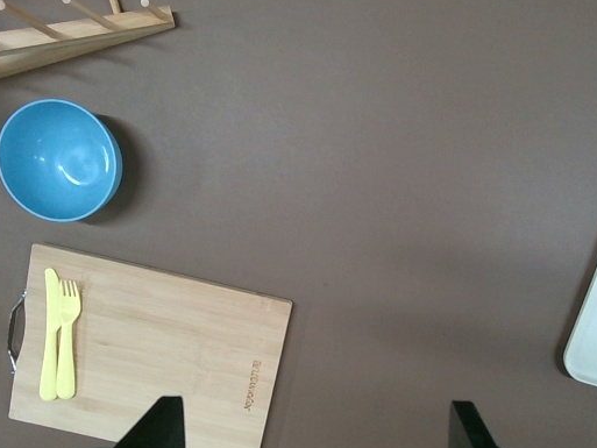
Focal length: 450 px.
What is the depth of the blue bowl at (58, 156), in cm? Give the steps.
True size: about 13.1 cm
Edges: (16, 201), (98, 119)
Apparent size = sqrt((98 - 16)^2 + (201 - 119)^2) = 116 px
Depth = focal length * true size / apparent size = 450 * 13.1 / 116 = 50.8 cm
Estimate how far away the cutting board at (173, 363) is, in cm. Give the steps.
True size: about 32.1 cm
Edges: (25, 331), (273, 386)
Apparent size = sqrt((273 - 25)^2 + (386 - 331)^2) = 254 px
Depth = focal length * true size / apparent size = 450 * 32.1 / 254 = 56.9 cm
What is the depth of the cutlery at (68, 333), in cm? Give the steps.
True size: about 15.2 cm
Edges: (67, 398), (70, 281)
Apparent size = sqrt((70 - 67)^2 + (398 - 281)^2) = 117 px
Depth = focal length * true size / apparent size = 450 * 15.2 / 117 = 58.5 cm
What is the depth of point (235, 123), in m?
0.543
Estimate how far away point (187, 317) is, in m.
0.561
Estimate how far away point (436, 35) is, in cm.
53.1
